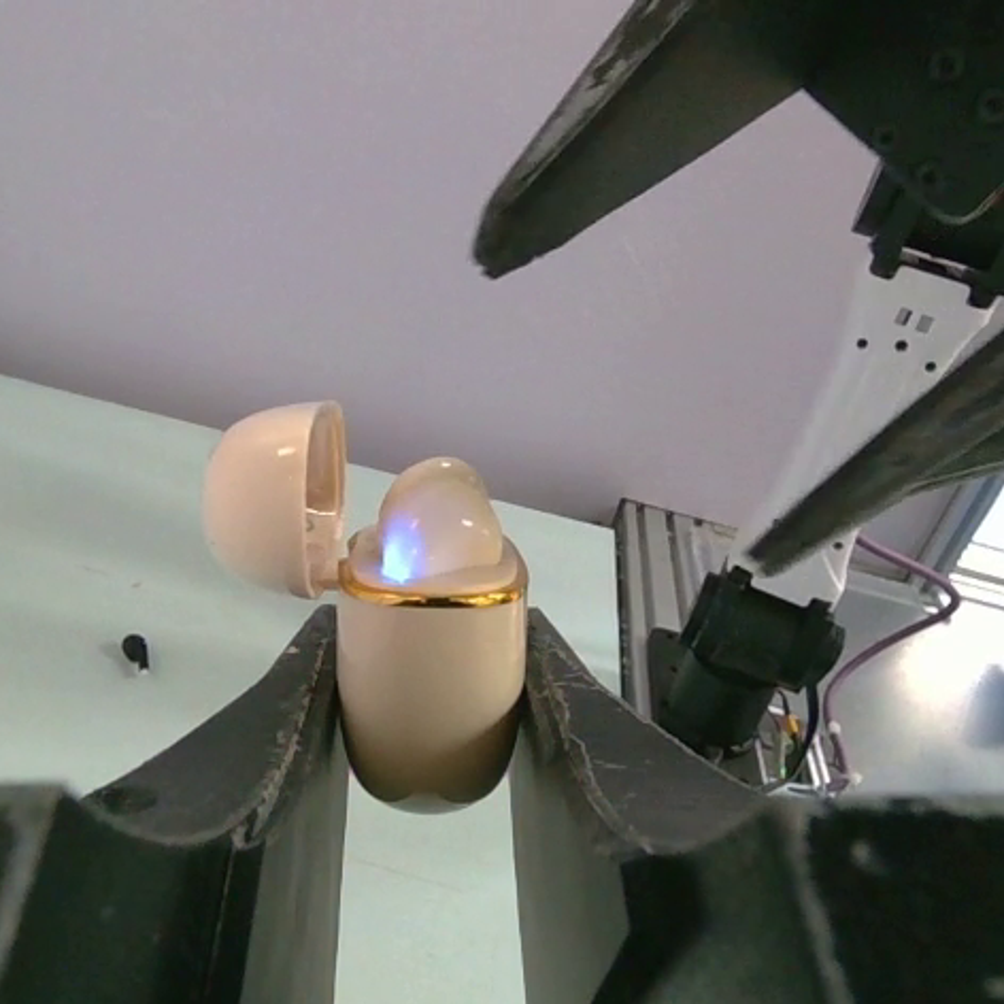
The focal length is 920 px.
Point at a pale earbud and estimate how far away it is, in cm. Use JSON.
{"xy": [426, 579], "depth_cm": 10.1}
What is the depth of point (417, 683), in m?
0.100
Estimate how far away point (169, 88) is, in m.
0.778
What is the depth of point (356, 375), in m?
0.880
